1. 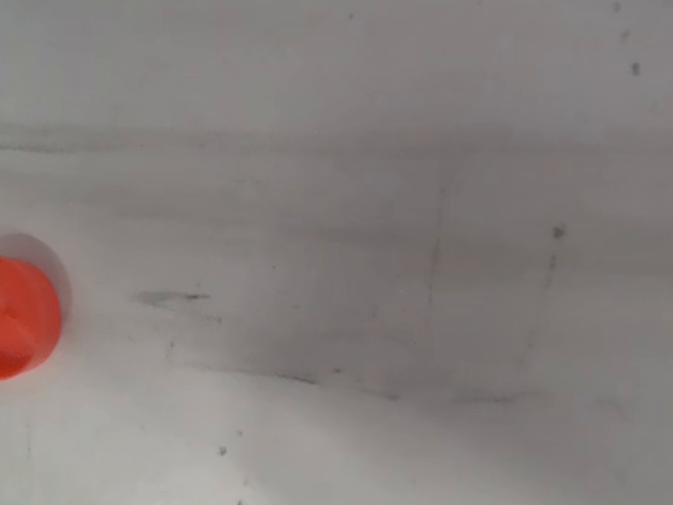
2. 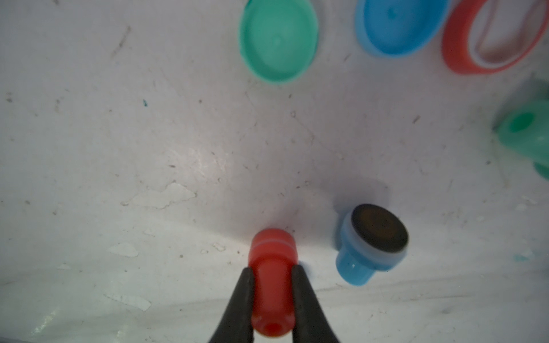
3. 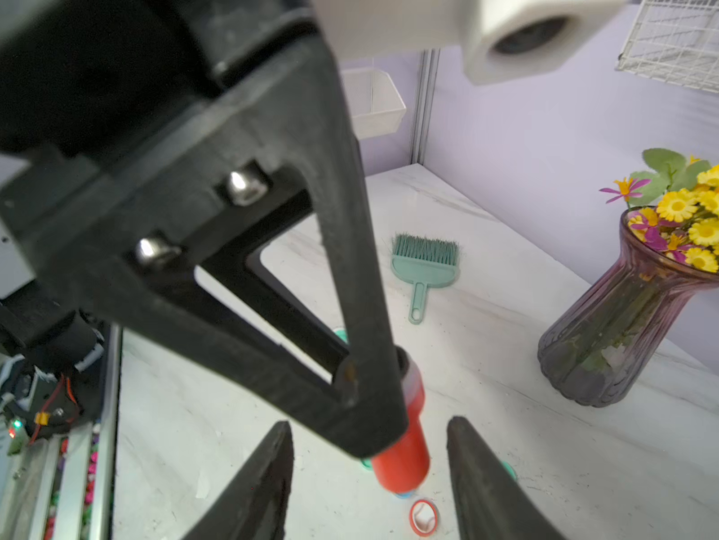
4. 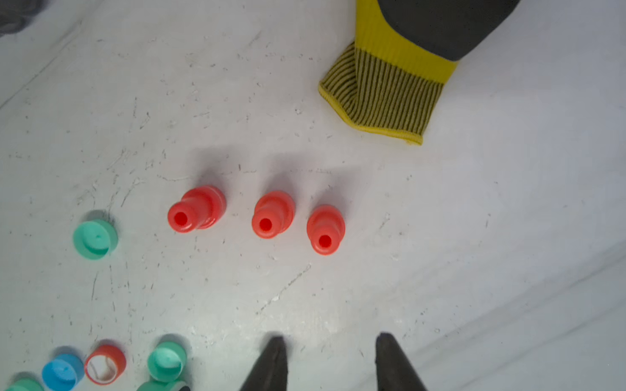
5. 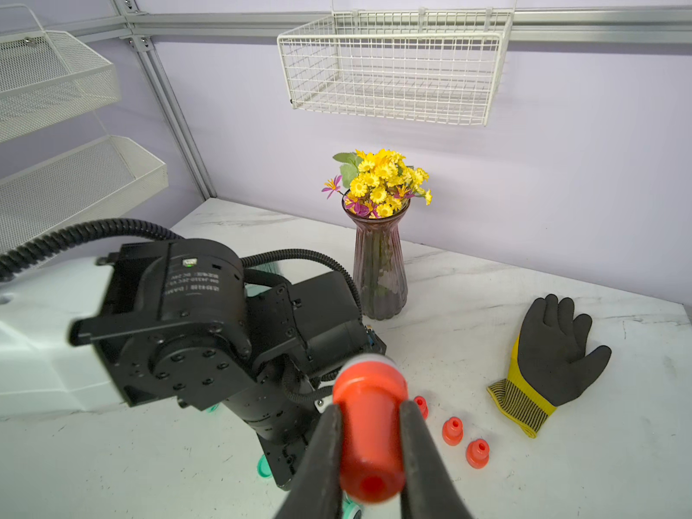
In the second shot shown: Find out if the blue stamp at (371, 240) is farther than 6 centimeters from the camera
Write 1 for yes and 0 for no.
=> 1
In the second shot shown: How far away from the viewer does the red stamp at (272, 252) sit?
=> About 9.0 centimeters
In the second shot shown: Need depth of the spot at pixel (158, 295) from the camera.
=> About 12.7 centimeters
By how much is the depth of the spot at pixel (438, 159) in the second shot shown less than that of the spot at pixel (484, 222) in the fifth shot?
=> 48.6 centimeters
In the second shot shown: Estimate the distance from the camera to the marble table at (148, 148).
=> About 8.4 centimeters
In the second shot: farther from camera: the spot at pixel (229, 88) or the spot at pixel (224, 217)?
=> The spot at pixel (224, 217)
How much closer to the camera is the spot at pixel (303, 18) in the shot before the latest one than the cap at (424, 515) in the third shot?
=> 11.4 centimeters
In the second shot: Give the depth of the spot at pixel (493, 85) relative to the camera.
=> About 7.1 centimeters
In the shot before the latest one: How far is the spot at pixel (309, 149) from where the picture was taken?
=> About 19.8 centimeters
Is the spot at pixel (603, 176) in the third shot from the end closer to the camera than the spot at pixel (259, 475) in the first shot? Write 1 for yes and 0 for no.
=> 0
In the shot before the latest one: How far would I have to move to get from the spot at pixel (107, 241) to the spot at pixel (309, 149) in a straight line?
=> About 15.8 centimeters
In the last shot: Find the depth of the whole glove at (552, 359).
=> About 42.3 centimeters
